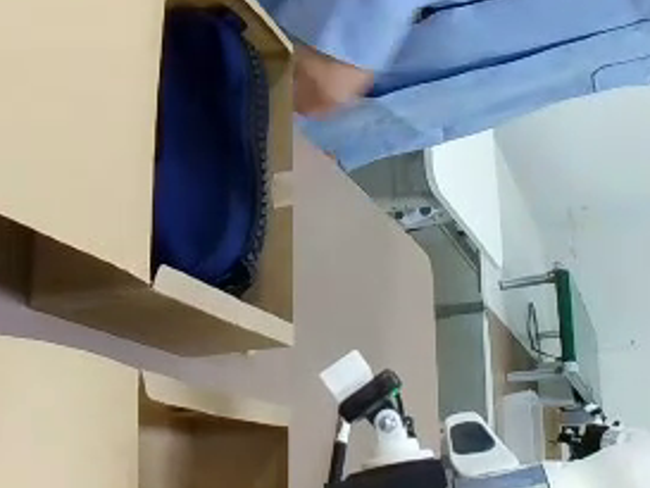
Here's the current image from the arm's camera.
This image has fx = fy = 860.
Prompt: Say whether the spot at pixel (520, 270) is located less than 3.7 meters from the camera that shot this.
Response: Yes.

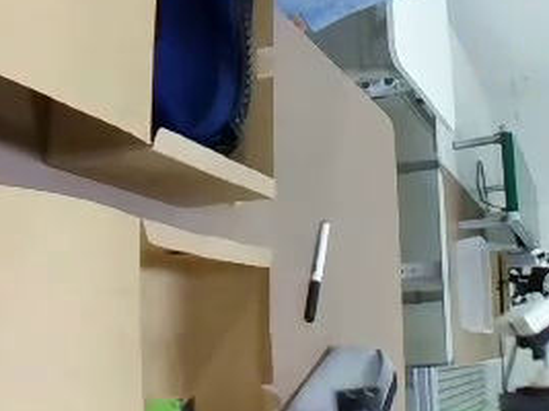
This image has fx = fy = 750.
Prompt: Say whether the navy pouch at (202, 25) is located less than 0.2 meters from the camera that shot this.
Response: No.

